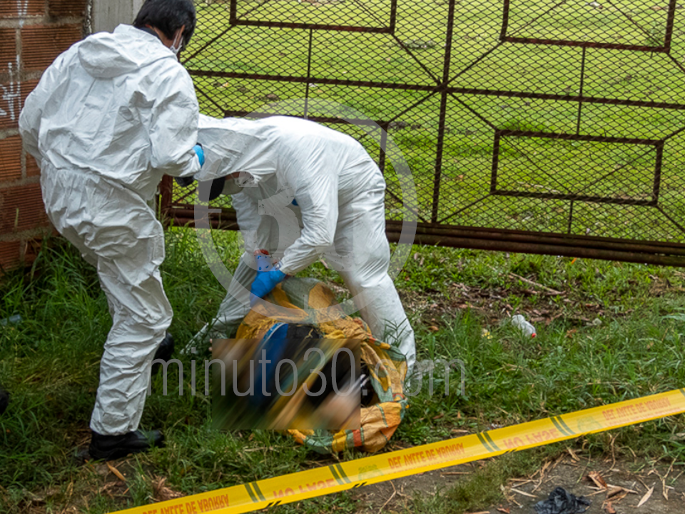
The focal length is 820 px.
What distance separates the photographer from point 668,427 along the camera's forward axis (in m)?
3.67

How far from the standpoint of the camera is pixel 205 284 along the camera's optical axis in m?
4.65

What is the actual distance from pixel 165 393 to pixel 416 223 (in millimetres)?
1854

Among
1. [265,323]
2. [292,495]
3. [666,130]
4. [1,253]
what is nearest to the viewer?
[292,495]

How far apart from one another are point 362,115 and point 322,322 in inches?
69.4

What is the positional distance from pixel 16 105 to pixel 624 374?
11.2 ft

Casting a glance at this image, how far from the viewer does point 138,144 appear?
3.08m

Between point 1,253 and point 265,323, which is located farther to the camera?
point 1,253

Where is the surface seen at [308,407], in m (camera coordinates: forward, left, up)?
(3.60, 0.15, -0.66)

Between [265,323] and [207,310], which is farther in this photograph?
[207,310]

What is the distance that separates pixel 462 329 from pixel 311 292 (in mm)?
905

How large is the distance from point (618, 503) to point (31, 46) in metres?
3.60

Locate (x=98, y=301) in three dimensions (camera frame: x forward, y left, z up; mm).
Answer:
(4298, 1289, -236)

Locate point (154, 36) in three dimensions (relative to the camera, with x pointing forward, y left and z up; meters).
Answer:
(3.18, 0.73, 0.86)

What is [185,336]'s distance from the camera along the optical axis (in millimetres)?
4227

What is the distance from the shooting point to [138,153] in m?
3.08

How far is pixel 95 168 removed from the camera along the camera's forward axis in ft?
10.00

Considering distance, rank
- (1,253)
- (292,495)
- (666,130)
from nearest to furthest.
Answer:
(292,495) → (1,253) → (666,130)

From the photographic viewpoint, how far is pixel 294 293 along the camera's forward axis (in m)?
3.98

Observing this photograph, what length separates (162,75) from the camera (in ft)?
9.89

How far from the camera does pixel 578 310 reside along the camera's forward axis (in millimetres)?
5013

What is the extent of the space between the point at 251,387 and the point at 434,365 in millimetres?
983

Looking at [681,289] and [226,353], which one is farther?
[681,289]
